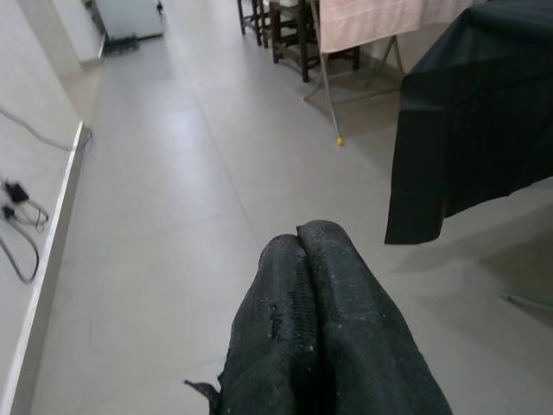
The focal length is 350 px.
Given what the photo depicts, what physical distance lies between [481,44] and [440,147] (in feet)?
0.62

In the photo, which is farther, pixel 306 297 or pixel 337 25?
pixel 337 25

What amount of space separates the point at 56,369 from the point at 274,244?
3.457ft

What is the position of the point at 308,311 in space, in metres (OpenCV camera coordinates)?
(0.005, 0.019, 0.064)

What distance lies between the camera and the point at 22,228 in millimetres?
1003

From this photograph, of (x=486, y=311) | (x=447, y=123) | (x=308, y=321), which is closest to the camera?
(x=308, y=321)

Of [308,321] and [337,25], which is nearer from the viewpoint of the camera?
[308,321]

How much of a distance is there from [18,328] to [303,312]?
109.3cm

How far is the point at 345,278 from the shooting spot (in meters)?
0.07

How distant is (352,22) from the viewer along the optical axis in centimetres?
107.4

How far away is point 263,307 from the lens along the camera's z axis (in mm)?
65

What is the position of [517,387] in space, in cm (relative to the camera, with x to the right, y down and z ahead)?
(52.1, 39.7, 77.0)

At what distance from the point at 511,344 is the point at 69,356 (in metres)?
1.09

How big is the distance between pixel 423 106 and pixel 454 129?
75 millimetres

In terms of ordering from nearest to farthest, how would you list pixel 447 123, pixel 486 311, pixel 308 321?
pixel 308 321 < pixel 447 123 < pixel 486 311

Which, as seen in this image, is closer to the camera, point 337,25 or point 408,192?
point 408,192

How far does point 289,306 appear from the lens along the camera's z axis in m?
0.06

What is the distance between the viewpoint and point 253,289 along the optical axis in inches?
2.93

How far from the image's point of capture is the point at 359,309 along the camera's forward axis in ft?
0.20

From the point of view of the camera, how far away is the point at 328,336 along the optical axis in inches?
2.39

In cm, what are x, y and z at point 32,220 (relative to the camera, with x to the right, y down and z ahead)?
(-75.4, 4.1, 106.1)

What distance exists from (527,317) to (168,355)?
2.915 feet

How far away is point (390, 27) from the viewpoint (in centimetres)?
112.1
